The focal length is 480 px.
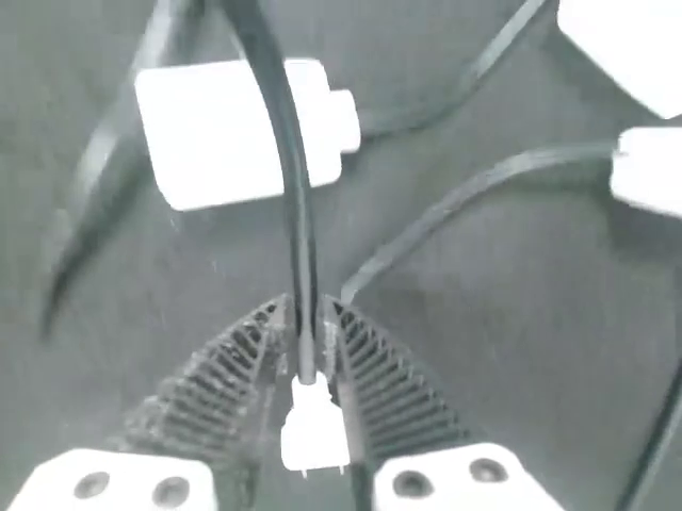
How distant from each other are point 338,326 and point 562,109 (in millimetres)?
106

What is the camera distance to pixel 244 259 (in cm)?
15.5

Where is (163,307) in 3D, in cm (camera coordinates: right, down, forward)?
(-5.4, 1.9, 15.5)

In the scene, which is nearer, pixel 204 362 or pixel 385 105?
pixel 204 362

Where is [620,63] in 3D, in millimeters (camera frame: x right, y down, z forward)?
(82, -53, 138)

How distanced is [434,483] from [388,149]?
0.344 feet

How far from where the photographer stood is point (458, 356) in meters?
0.171

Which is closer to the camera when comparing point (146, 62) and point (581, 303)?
point (146, 62)

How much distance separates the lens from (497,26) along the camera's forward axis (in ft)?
0.495

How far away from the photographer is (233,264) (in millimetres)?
155

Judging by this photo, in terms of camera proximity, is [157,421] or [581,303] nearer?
[157,421]

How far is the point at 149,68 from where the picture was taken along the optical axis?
14.1cm

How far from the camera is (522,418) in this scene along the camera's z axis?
17.9 centimetres

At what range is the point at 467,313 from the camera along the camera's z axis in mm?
168

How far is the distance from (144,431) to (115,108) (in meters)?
0.098

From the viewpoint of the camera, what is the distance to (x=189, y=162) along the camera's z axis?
12.5 cm
